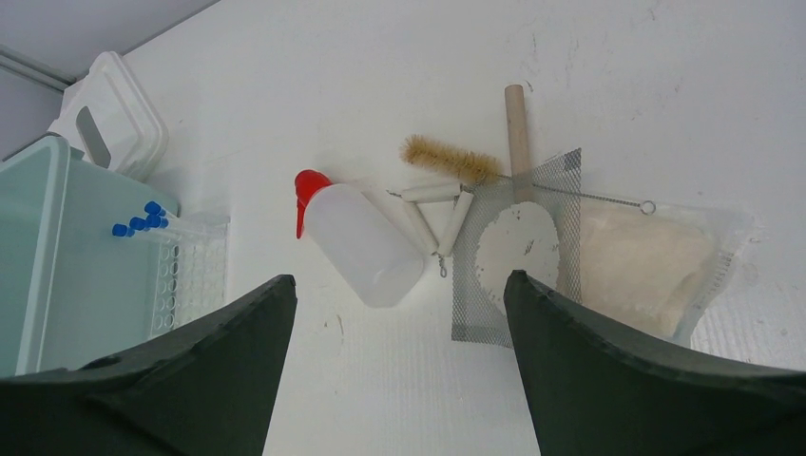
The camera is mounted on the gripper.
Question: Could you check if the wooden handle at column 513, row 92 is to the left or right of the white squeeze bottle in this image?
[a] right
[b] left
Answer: [a] right

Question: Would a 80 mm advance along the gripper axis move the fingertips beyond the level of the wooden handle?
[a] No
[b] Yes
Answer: [a] No

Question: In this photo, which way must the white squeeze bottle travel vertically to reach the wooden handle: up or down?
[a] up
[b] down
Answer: [a] up

